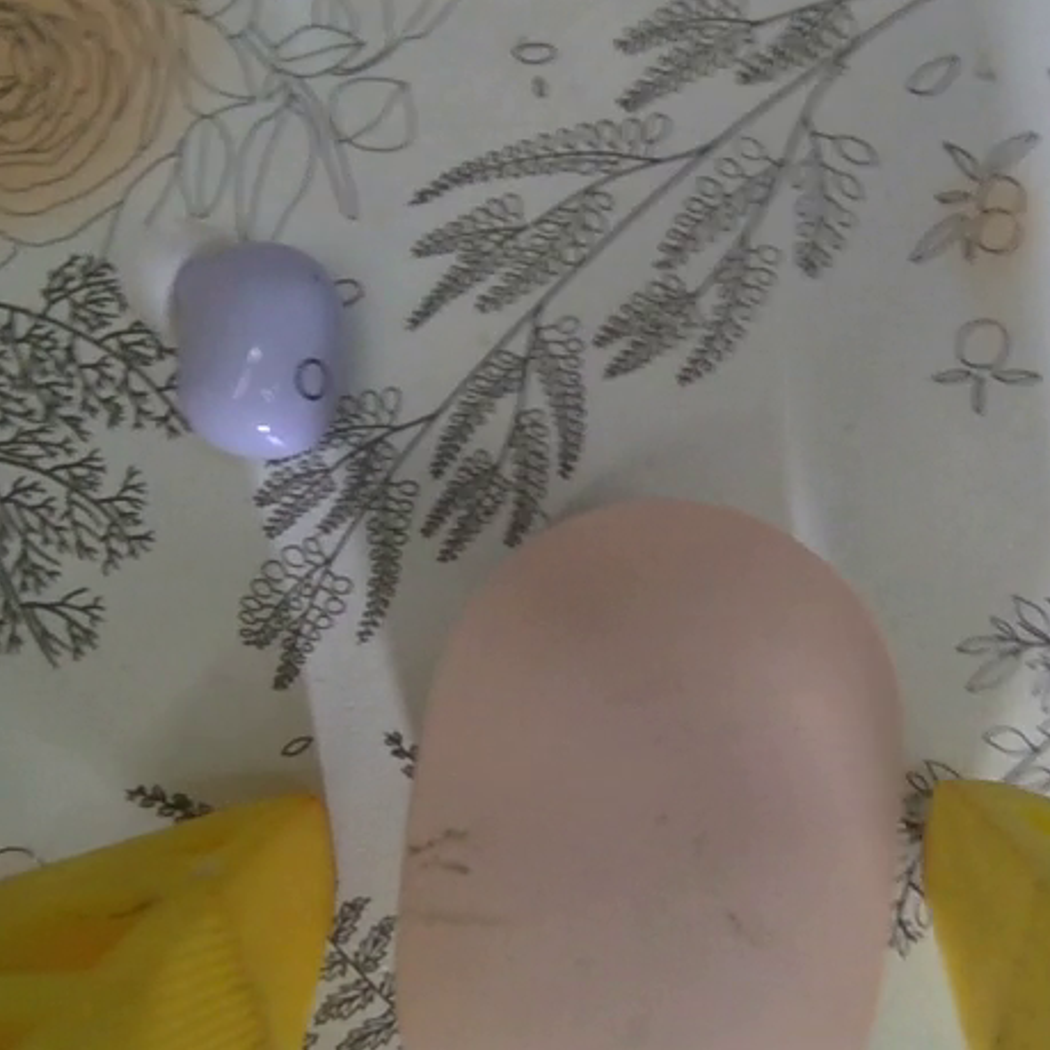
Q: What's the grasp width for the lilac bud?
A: 1.6 cm.
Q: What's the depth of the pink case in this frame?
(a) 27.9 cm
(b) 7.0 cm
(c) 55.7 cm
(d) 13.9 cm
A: (b) 7.0 cm
